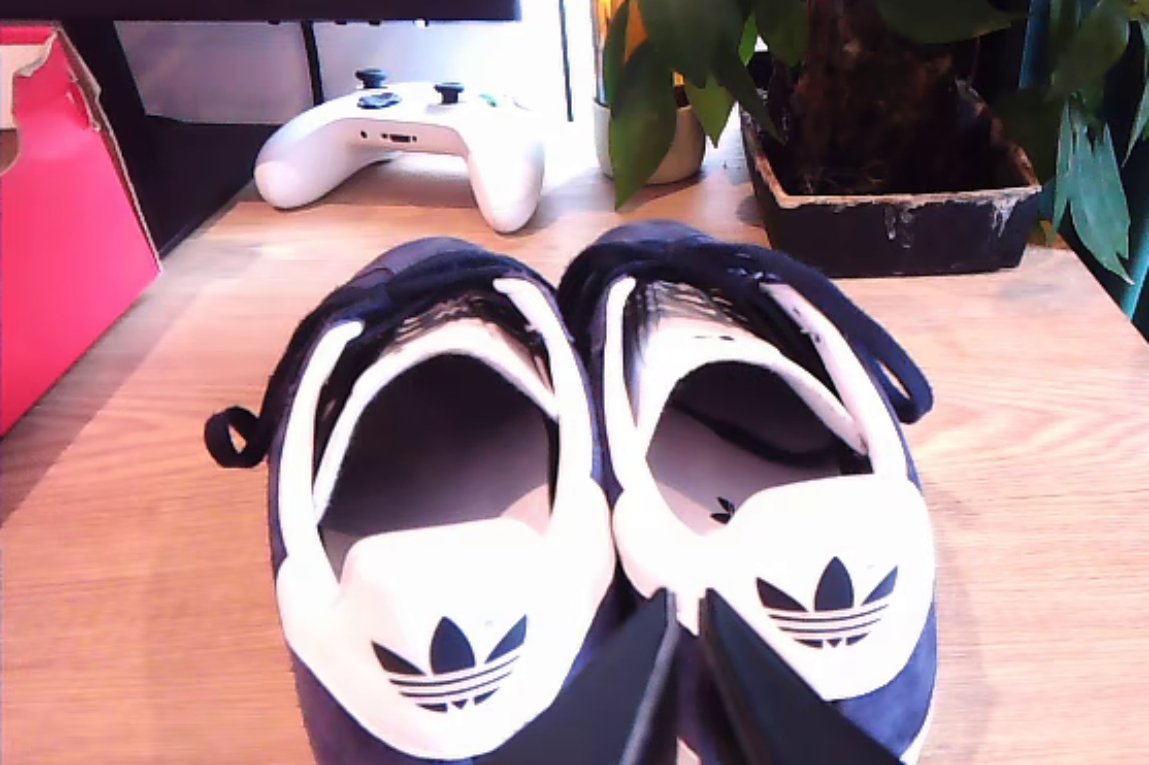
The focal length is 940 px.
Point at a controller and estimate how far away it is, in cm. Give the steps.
Location: (413, 137)
Opposite edges: (274, 133), (545, 162)
Size in pixels = sqrt((545 - 274)^2 + (162 - 133)^2) = 273 px
True size ≈ 14.9 cm
Depth = focal length * true size / size in pixels = 940 * 14.9 / 273 = 51.3 cm
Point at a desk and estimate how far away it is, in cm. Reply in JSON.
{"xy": [1112, 541], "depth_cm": 31.0}
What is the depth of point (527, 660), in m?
0.18
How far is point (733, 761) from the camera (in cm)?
9.6
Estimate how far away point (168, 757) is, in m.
0.25
